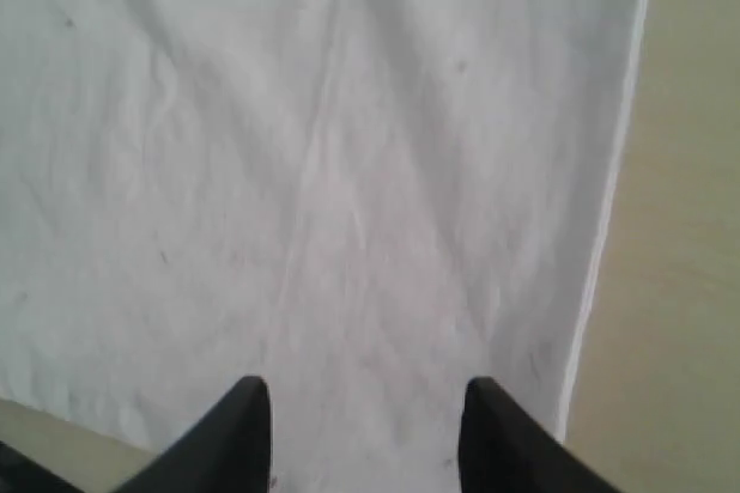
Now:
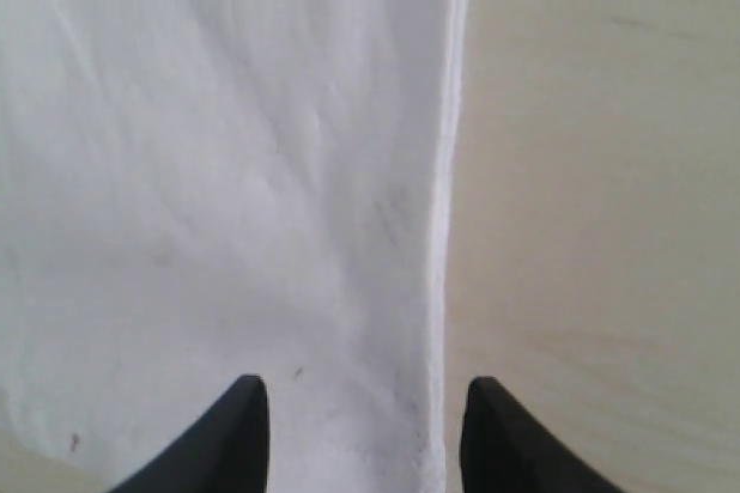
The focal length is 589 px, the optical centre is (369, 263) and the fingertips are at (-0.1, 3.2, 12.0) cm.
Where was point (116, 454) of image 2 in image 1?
out of view
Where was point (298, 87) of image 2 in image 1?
[491, 273]
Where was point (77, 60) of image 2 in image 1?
[356, 237]
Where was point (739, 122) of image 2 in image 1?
out of view
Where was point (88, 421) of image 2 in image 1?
[288, 470]
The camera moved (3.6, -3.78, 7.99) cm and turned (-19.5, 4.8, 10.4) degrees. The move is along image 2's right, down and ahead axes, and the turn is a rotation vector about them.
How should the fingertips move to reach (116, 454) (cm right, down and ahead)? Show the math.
Match in image 1: out of view, so can't triangulate
Depth by eye ≈ 17.9 cm
Right of the camera = (x − centre x) × depth / focal length = (116 − 369) × 17.9 / 589 = -7.7 cm
Down from the camera = (y − centre y) × depth / focal length = (454 − 263) × 17.9 / 589 = 5.8 cm
Offset = (right, down, depth) − fingertips = (-7.7, 5.8, 17.9) − (-0.1, 3.2, 12.0) = (-7.6, 2.6, 5.9) cm
Between the fingers? no
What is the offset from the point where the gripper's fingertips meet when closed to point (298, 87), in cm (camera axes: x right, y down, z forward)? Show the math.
Match in image 1: (491, 273)
Lens distortion: small
With the camera's turn undone = (491, 273) rotated by (19.5, -4.8, -10.4) degrees = (427, 49)
Shift in x = 427 − 298 = 129 px
Pixels from centre = 427 − 369 = 58 px
Depth = (focal length × move right − pixels from centre × move ahead) / shift = (589 × 3.6 − 58 × 7.99) / 129 = (2120.4 − 463.42) / 129 = 1656.98 / 129 = 12.8 cm
Right of the camera = (x − centre x) × depth / focal length = (298 − 369) × 12.8 / 589 = -1.5 cm
Down from the camera = (y − centre y) × depth / focal length = (87 − 263) × 12.8 / 589 = -3.8 cm
Offset = (right, down, depth) − fingertips = (-1.5, -3.8, 12.8) − (-0.1, 3.2, 12.0) = (-1.4, -7.0, 0.8) cm
Between the fingers? no
